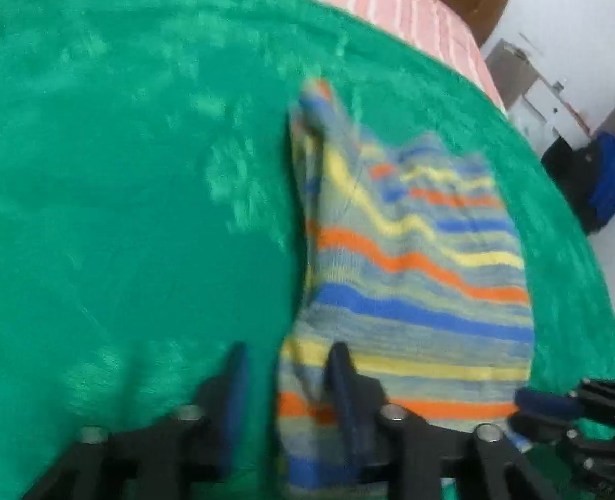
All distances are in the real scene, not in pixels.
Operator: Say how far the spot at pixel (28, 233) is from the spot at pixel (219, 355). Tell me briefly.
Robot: About 4.0 inches, straight-line.
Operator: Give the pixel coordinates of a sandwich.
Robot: I can't spot any sandwich.
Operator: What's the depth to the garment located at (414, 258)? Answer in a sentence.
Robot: The depth is 6.1 inches.
